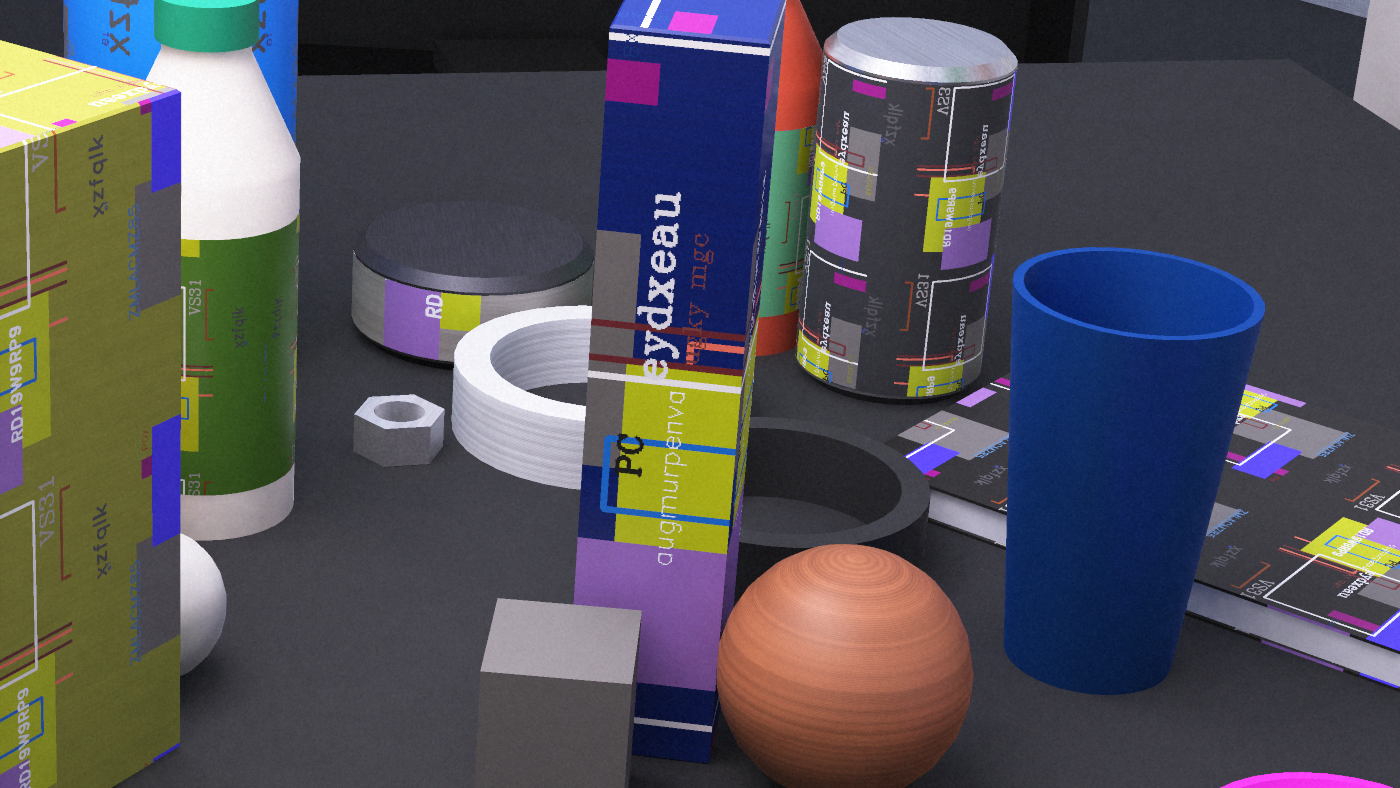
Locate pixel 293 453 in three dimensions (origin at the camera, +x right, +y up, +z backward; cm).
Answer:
(-12.5, -1.8, -88.7)

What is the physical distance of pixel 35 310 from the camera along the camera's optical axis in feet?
2.177

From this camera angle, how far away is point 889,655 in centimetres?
72.3

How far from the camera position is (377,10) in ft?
7.774

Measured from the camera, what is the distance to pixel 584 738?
2.349 ft

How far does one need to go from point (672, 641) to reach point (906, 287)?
25.8 centimetres

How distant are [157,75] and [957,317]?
11.81 inches

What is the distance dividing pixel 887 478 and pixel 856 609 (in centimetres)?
17.7

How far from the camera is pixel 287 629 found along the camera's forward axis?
82.3 cm

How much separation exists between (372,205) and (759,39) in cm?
48.0

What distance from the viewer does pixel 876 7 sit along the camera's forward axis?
238.9 centimetres

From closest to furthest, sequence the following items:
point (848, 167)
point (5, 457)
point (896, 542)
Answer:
point (5, 457) → point (896, 542) → point (848, 167)

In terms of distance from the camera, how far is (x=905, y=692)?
0.724 meters

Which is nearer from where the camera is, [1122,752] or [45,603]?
[45,603]

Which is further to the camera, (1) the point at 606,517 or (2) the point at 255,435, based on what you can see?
(2) the point at 255,435

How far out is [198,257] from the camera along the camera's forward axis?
83.4cm

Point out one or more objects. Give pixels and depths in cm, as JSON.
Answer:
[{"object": "can", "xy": [460, 274], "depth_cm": 99.1}, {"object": "block", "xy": [557, 696], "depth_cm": 71.2}]

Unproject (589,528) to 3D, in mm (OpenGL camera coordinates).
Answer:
(-29, -35, -747)
